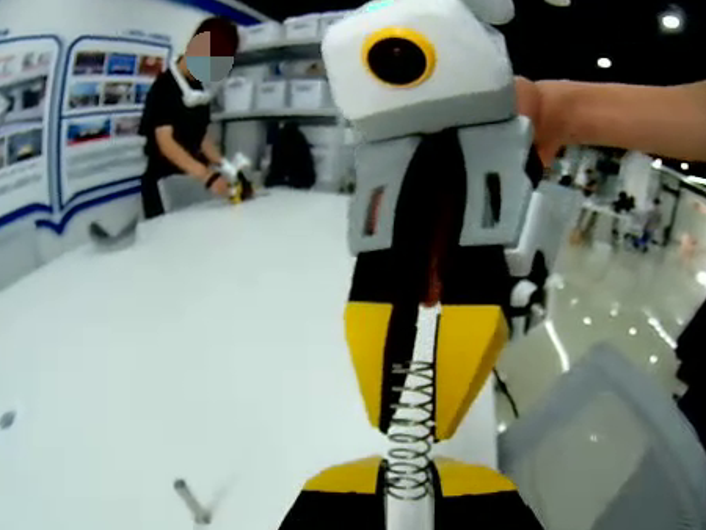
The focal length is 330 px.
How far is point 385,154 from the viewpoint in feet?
0.492

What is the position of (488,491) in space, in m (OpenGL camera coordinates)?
(0.035, -0.061, -0.069)

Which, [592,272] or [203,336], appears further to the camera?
[592,272]

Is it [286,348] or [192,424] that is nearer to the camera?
[192,424]

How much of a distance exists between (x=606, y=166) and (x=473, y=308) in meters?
6.407

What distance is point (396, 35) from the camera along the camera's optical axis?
0.096 metres

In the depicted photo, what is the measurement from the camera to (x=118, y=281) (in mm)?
618

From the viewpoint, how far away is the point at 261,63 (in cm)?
251.6

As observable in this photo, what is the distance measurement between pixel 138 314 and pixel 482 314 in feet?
1.935

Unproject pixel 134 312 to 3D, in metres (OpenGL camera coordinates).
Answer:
(-0.399, -0.072, -0.504)

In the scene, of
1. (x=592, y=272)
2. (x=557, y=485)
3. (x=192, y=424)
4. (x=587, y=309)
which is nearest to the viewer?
(x=557, y=485)

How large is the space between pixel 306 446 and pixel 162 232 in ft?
3.037

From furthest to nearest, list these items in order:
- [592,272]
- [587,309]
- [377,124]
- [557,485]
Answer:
1. [592,272]
2. [587,309]
3. [557,485]
4. [377,124]

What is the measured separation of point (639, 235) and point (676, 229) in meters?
0.909

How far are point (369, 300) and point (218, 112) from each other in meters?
2.867

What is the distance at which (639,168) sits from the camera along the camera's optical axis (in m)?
4.104

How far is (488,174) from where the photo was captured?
0.121 metres

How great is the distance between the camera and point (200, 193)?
1412 mm

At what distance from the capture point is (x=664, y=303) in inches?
99.86

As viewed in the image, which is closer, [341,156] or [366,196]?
[366,196]

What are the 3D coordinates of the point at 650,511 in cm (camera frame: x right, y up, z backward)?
(20.3, -16.9, -11.0)

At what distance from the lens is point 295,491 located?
0.245 metres

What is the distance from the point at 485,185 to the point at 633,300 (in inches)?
149.24
